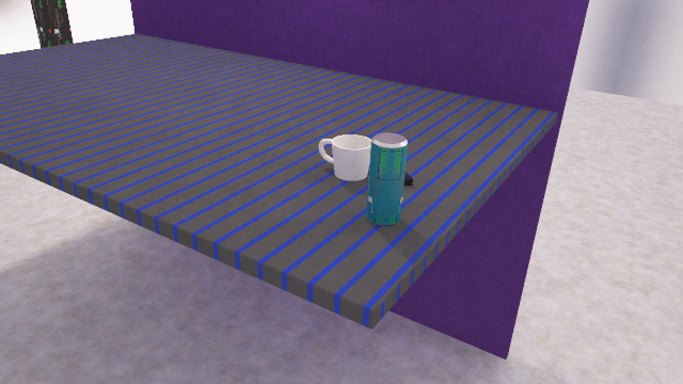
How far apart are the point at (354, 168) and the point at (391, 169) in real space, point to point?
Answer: 180 mm
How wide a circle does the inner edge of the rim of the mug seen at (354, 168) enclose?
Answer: 69 mm
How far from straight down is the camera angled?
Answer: 64°
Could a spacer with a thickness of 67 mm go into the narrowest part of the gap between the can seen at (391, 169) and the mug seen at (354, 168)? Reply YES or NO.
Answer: YES
